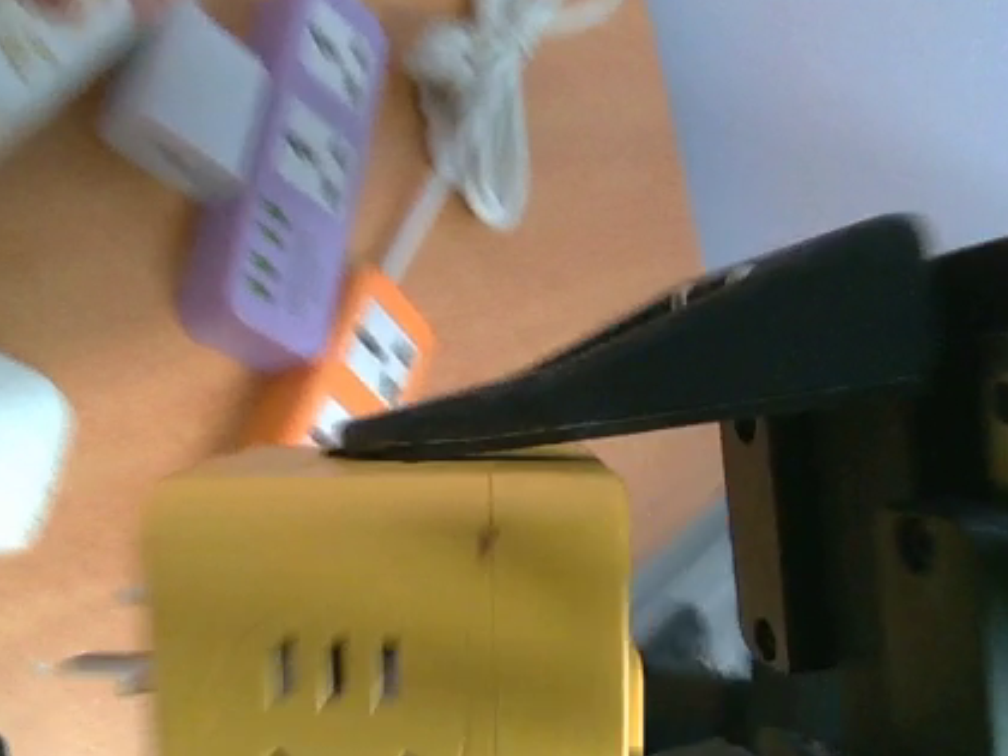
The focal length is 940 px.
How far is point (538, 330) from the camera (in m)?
0.515
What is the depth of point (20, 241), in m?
0.307
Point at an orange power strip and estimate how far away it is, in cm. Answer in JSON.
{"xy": [370, 368], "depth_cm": 37.4}
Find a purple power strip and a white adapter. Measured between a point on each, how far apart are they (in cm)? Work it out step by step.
Purple power strip: at (270, 255), depth: about 34.5 cm
White adapter: at (183, 116), depth: about 32.6 cm
Offset in the image plane: about 5.3 cm
Depth offset = 34.5 - 32.6 = 1.9 cm
Distance = sqrt(offset in the image plane^2 + depth offset^2) = sqrt(5.3^2 + 1.9^2) = 5.6 cm
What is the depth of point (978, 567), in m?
0.115
